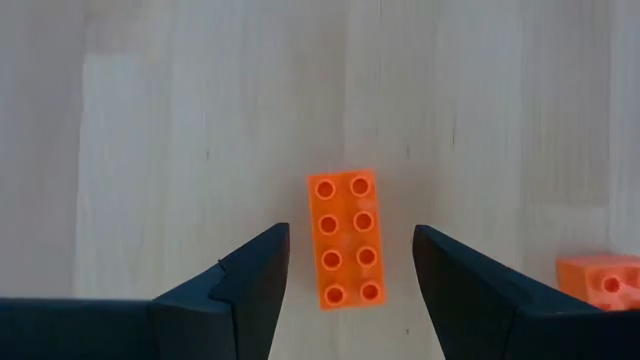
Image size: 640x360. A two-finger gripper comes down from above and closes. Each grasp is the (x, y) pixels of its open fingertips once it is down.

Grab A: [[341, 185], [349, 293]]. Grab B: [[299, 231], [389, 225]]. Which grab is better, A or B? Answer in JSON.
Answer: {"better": "B", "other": "too_narrow"}

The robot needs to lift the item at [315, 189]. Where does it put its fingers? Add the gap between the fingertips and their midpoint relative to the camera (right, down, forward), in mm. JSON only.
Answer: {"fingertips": [[291, 240], [397, 230]], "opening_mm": 53, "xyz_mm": [11, 26, 164]}

